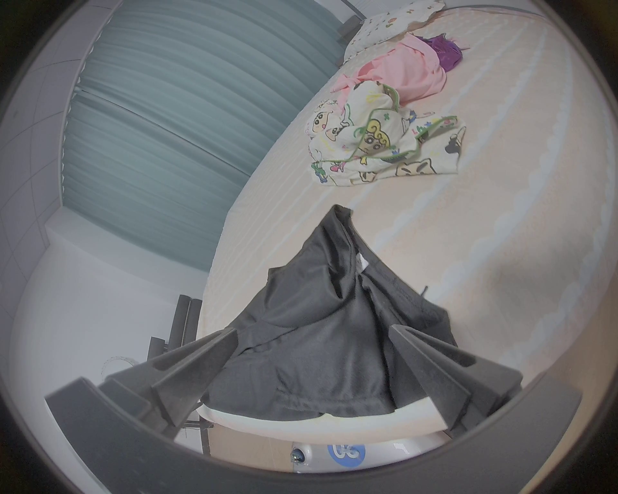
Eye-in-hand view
**Question:** Let me know the depth of point 423,242. Answer in inches. Round it. Reply in plain English.
**Answer:** That's 5 inches.

**Question:** which one is more distant point 181,256 or point 384,346
Reply in plain English.
**Answer:** Point 181,256 is deeper.

**Question:** Which is closest to the camera between point 248,340 and point 388,232? Reply in plain English.
**Answer:** Closer: point 388,232

**Question:** I want to know how far point 168,229 is from the camera. Answer in inches. Round it. Reply in plain English.
**Answer:** Depth: 68 inches.

**Question:** What distance is point 359,233 from the camera at, in inches? Round it. Reply in plain English.
**Answer:** Roughly 8 inches from the viewpoint.

**Question:** Any idea how far point 181,256 is from point 168,229, in inches? Round it. Reply in plain English.
**Answer:** Somewhere around 19 inches.

